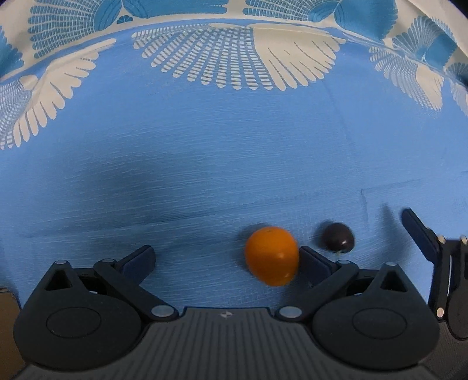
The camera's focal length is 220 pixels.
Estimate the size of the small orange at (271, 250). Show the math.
Actual span ≈ 3.9 cm
Endpoints: (271, 226), (271, 286)
Span in pixels = 286 − 226 = 60 px
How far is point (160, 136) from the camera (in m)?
0.167
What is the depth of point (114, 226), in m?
0.147
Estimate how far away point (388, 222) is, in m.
0.161
